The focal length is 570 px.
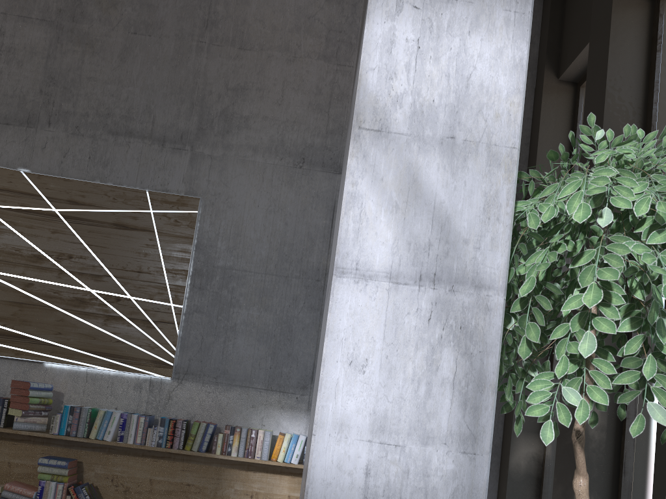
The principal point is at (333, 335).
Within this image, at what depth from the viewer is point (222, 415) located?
181 inches

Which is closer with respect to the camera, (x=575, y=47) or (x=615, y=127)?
(x=615, y=127)

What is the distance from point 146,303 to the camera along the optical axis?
4.63 meters

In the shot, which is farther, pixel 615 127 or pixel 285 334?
pixel 285 334

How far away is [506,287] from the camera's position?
1.33 metres

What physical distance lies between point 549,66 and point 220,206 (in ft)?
10.0

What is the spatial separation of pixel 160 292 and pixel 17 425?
4.73ft

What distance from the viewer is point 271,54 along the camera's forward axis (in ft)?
16.2

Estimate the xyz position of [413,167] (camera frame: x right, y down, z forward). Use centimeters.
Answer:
(19, -40, 135)

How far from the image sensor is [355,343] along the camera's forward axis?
1295mm

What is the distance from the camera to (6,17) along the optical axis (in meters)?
4.84

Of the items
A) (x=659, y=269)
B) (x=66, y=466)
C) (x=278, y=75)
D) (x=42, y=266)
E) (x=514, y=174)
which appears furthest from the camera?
(x=278, y=75)

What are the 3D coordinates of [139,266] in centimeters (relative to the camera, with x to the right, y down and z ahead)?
(-158, -56, 466)

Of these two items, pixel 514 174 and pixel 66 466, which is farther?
pixel 66 466

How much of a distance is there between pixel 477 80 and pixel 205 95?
4041mm

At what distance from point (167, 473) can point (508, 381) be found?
360cm

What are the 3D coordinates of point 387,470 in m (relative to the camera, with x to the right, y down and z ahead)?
(0.12, 0.30, 1.27)

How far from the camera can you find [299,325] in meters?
4.71

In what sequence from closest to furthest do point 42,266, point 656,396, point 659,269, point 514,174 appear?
point 659,269 < point 656,396 < point 514,174 < point 42,266

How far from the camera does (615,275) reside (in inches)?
47.3

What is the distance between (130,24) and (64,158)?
1308 mm

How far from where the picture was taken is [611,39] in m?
3.78

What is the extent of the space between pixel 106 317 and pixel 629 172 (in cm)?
411
